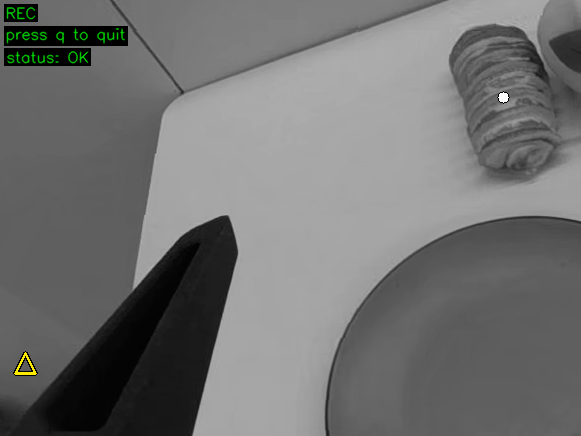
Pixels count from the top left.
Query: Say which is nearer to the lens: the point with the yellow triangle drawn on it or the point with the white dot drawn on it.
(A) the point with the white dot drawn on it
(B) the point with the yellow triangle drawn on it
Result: A
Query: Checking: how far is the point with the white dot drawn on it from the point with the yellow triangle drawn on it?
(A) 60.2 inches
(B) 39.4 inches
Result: B
